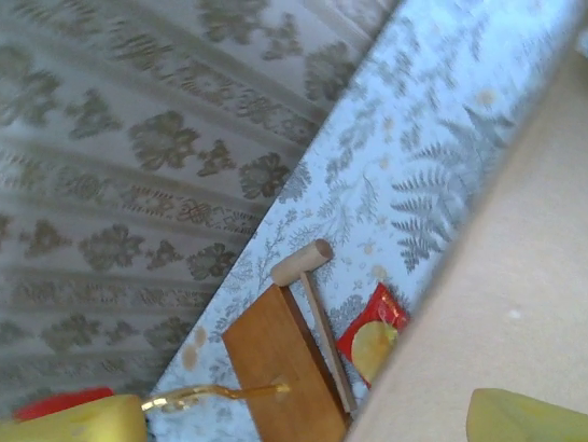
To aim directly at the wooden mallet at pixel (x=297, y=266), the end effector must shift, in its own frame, down.
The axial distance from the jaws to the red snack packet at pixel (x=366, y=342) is 25.9 centimeters.
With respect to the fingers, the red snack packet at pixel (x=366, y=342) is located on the right.
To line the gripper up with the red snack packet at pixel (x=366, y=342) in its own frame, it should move 6.4 centimeters right and 17.6 centimeters down.
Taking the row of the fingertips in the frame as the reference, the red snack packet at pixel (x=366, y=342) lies above it.
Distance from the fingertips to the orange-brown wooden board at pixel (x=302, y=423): 37.7 centimeters.
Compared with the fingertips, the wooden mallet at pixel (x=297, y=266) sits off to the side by 0.3 centimeters left.
